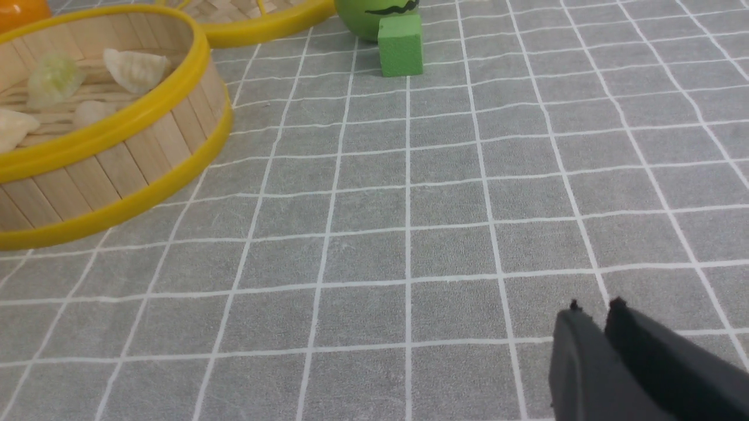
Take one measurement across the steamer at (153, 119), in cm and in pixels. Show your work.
Real span ≈ 14.1 cm
Edges: (39, 129), (232, 113)
Apparent span = √((232 - 39)² + (129 - 113)²) = 194 px
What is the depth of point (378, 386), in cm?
24.3
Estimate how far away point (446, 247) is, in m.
0.300
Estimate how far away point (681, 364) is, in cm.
8.7
